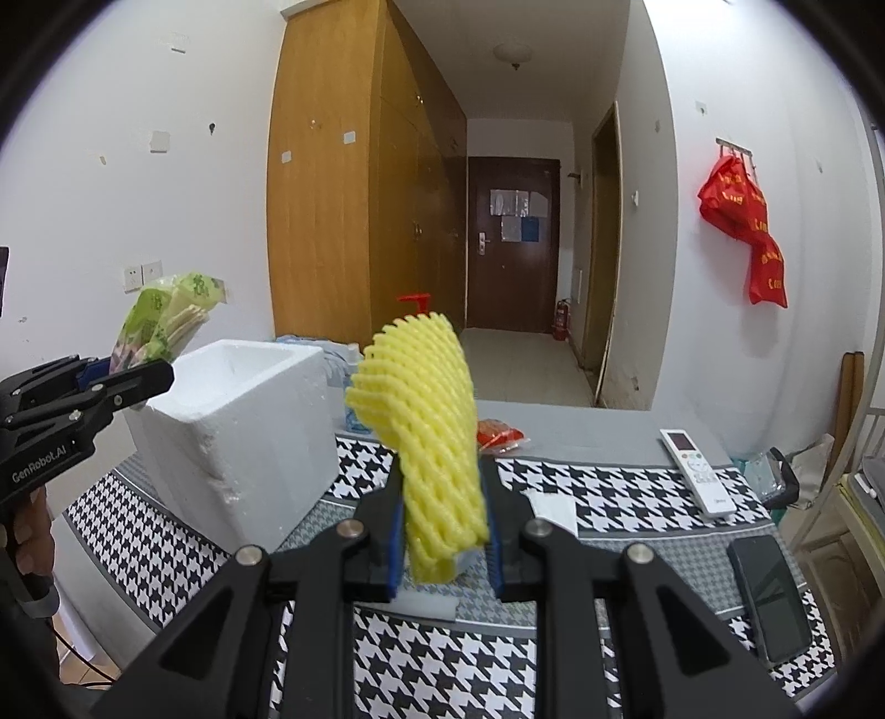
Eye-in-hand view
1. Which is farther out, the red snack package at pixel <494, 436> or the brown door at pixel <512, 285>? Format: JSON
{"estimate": "brown door"}
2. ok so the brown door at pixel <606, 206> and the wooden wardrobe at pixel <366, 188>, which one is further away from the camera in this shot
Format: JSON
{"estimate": "brown door"}
